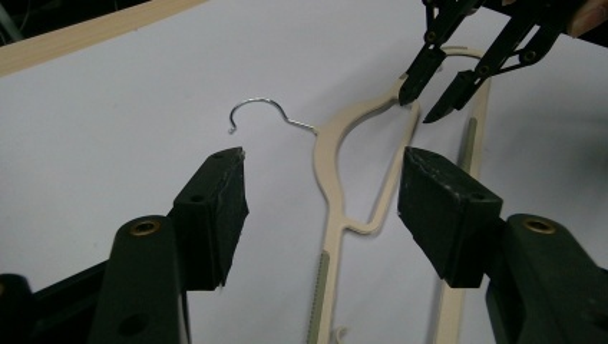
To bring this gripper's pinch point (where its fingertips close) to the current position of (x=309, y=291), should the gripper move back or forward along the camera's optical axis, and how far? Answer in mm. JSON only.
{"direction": "forward", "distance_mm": 79}

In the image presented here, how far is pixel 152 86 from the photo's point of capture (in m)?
0.30

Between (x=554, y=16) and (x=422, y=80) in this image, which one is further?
(x=422, y=80)

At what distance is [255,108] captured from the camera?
28.5 cm

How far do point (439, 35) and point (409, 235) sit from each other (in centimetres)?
13.4

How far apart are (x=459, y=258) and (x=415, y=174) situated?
0.092 ft

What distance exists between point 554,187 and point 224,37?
0.35 m

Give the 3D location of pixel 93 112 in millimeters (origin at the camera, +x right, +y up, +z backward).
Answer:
(-185, 53, -271)

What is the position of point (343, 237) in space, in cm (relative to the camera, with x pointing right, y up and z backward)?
(2.7, -4.4, -21.1)

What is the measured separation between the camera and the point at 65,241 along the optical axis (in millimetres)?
198

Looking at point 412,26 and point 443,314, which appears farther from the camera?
point 412,26

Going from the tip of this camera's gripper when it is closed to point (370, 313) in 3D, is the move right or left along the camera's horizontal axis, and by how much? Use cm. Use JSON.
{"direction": "right", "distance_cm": 3.4}

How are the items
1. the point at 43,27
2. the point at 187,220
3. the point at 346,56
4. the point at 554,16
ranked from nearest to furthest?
the point at 187,220
the point at 554,16
the point at 346,56
the point at 43,27

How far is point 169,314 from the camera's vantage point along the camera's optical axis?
0.05 meters

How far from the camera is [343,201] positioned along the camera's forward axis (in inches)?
8.97

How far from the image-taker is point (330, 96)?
0.30 metres

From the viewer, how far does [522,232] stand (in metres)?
0.07

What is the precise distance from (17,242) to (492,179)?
340 mm

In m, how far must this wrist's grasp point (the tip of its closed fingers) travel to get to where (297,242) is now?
0.11

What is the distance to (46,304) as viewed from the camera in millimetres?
62

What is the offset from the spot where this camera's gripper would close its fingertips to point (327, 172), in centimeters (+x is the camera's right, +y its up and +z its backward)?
(1.3, -0.5, -13.4)

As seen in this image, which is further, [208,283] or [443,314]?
[443,314]

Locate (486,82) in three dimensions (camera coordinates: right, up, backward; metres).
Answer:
(0.196, 0.097, -0.332)

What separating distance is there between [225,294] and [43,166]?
0.576 ft

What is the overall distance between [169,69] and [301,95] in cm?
13.8

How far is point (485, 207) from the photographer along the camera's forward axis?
2.92 inches

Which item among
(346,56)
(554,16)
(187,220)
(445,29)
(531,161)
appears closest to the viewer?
(187,220)
